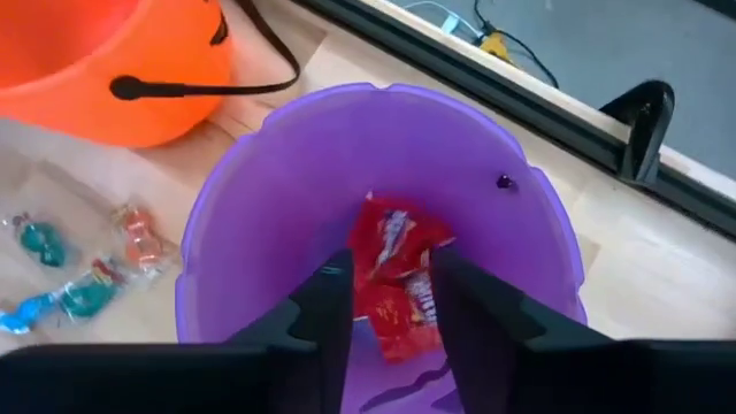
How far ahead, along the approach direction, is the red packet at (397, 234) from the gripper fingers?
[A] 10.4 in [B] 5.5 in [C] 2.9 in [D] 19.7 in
[B]
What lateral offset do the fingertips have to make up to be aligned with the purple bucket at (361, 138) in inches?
Left 0.5 in
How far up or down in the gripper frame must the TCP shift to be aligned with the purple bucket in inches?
Up 0.7 in
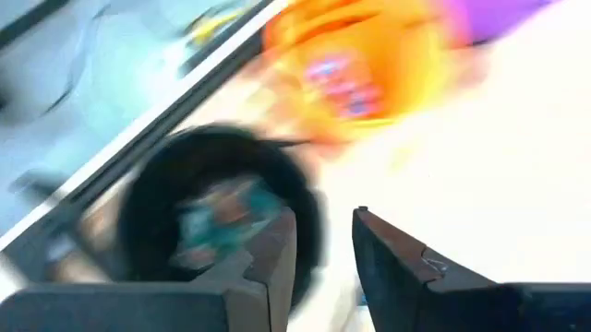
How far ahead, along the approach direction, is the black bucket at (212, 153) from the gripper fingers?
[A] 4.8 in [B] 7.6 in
[B]
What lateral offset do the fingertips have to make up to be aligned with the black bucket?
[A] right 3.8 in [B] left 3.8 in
[B]
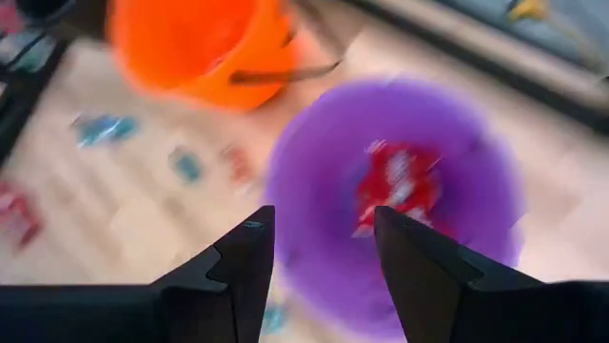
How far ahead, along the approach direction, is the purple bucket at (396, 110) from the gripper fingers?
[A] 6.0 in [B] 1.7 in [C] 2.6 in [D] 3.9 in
[A]
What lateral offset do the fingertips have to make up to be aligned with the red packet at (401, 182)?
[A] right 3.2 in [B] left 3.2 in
[A]
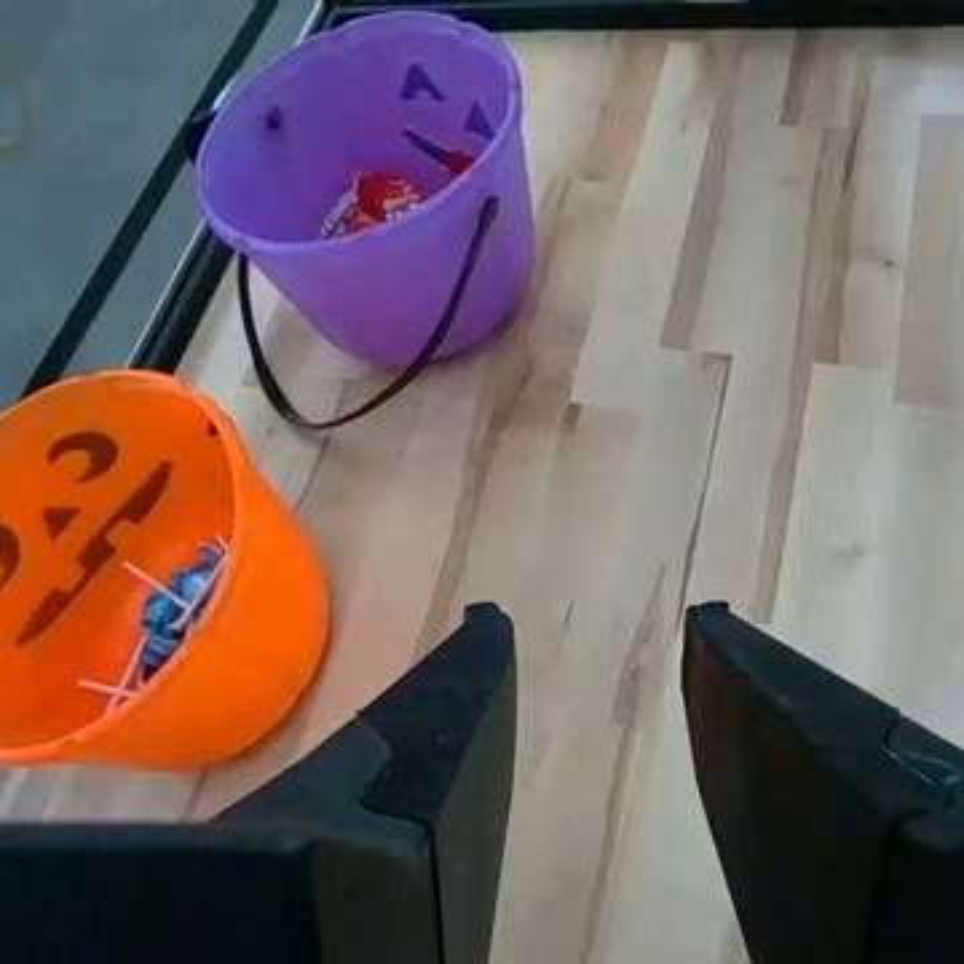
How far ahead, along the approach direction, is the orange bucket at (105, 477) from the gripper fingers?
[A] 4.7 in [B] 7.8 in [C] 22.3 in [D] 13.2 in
[D]
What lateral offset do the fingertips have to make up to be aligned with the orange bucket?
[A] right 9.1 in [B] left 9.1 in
[B]
